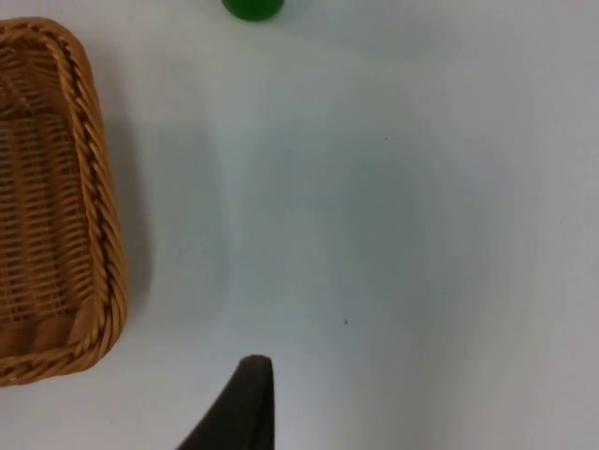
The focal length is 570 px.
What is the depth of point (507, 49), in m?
0.383
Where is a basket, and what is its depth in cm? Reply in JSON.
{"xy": [94, 216], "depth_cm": 30.0}
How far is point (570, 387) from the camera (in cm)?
34.2
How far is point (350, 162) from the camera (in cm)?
37.1
